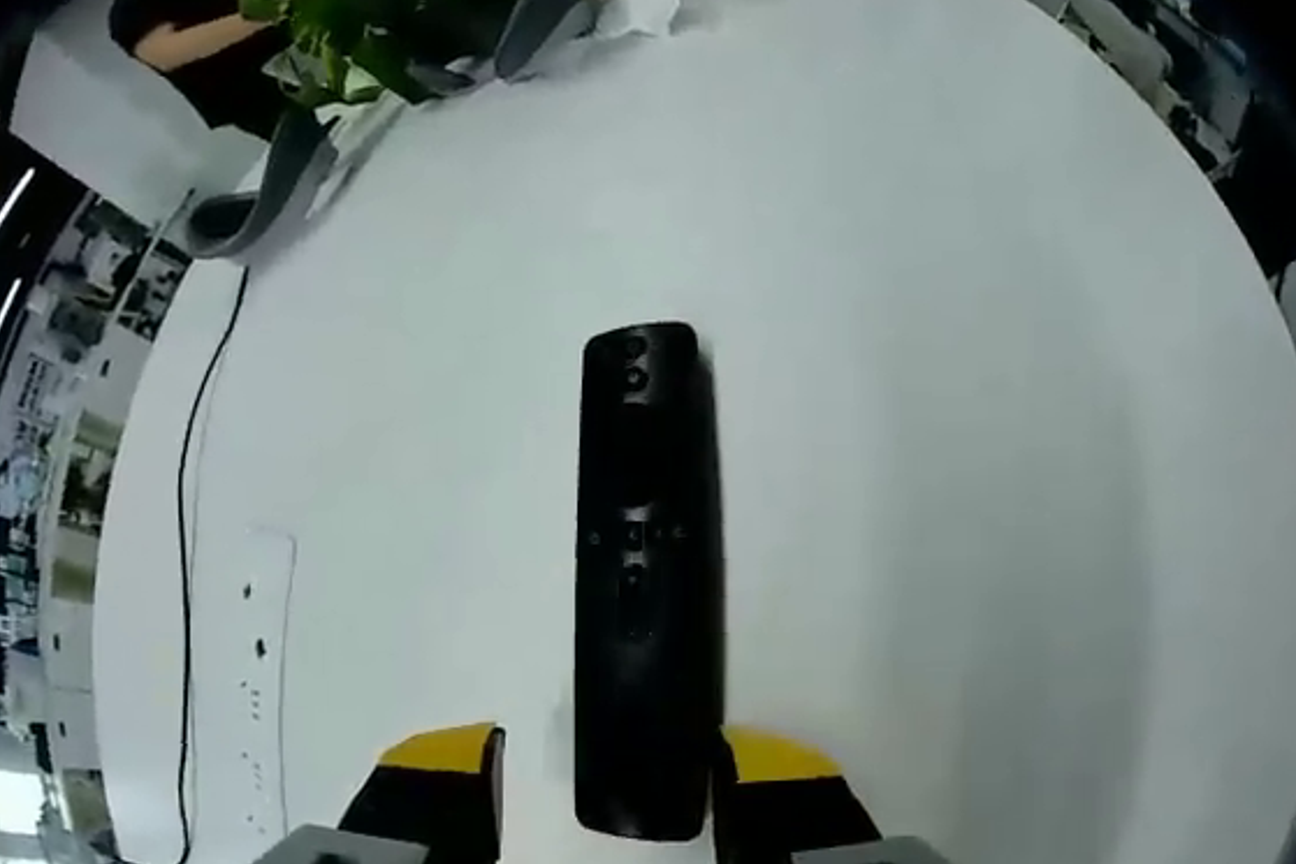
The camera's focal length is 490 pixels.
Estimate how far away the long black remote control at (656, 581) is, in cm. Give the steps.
Real size ≈ 3.7 cm
Edges: (578, 581), (717, 581)
Size in pixels = 717 − 578 = 139 px
Depth = focal length × real size ÷ size in pixels = 490 × 3.7 ÷ 139 = 13.0 cm
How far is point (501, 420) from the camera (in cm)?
17.2
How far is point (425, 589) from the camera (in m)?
0.165
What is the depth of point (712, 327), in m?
0.153
